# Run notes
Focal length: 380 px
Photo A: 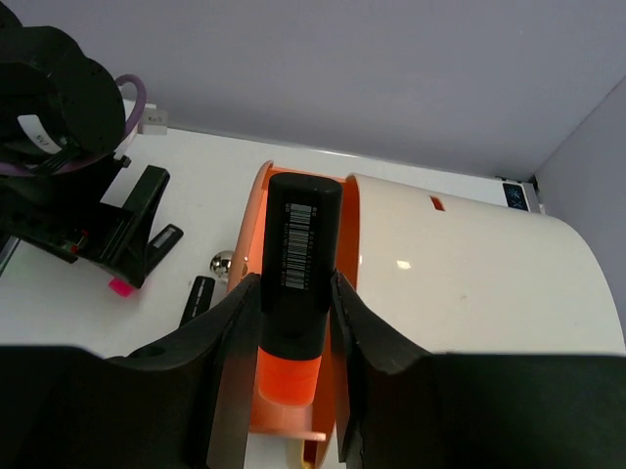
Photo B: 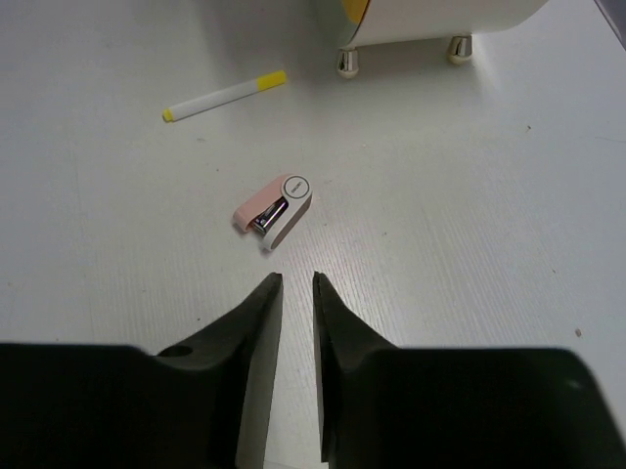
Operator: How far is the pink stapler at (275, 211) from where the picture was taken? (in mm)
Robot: 314 mm or so.
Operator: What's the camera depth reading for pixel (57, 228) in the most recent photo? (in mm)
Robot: Roughly 314 mm.
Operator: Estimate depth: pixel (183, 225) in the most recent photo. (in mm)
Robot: About 325 mm from the camera.
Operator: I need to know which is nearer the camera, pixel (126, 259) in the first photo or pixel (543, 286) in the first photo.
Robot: Pixel (543, 286) in the first photo sits closer.
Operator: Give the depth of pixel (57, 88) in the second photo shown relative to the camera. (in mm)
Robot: It's about 356 mm away.
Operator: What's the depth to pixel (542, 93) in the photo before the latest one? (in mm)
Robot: Depth: 551 mm.
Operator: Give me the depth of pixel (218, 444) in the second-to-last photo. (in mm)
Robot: The camera is 71 mm from pixel (218, 444) in the second-to-last photo.
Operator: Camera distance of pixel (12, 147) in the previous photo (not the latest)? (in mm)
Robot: 231 mm or so.
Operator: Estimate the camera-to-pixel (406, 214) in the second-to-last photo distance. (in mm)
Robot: I'd say 244 mm.
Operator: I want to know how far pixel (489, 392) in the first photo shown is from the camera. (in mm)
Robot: Somewhere near 32 mm.
